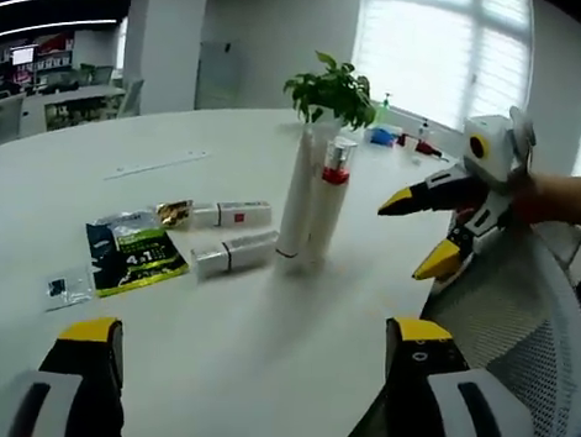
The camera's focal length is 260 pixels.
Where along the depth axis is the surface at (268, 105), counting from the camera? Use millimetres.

around 2992 mm

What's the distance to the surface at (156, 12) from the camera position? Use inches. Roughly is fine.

around 75 in

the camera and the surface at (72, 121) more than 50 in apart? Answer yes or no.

yes

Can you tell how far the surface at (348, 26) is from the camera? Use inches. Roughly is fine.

around 83 in

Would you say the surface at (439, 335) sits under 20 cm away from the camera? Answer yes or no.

yes

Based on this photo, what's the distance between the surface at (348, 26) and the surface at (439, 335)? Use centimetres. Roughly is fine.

around 290 cm

